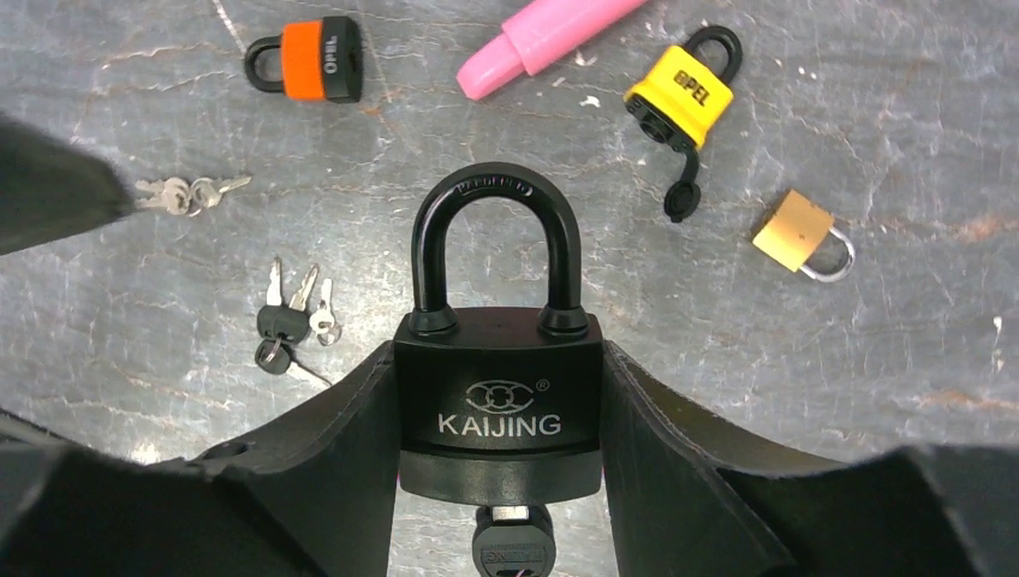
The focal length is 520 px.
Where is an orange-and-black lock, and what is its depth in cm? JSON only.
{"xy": [316, 45], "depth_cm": 29.4}
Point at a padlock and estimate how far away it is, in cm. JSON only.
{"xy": [797, 227], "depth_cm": 29.0}
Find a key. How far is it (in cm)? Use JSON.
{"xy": [274, 357], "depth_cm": 34.2}
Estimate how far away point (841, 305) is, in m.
0.30
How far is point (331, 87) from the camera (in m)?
0.30
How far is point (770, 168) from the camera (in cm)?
29.9
